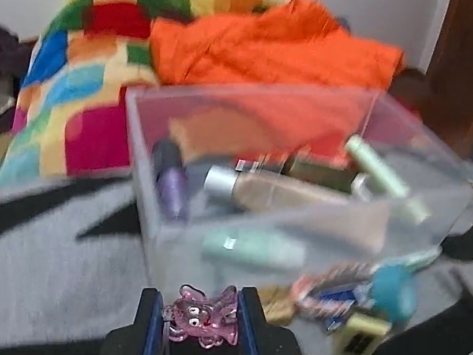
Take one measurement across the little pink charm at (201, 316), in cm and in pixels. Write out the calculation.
Real size ≈ 2.0 cm
Opposite edges: (201, 291), (201, 346)
Apparent size = 346 - 291 = 55 px
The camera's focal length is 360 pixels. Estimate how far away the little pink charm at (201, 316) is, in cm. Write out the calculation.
Distance from the camera = focal length * real size / apparent size = 360 * 2.0 / 55 = 13.1 cm
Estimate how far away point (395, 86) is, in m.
2.056
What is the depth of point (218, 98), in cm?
29.2
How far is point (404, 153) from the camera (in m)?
0.305
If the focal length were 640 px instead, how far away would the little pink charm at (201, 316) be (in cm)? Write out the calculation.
Distance from the camera = focal length * real size / apparent size = 640 * 2.0 / 55 = 23.3 cm
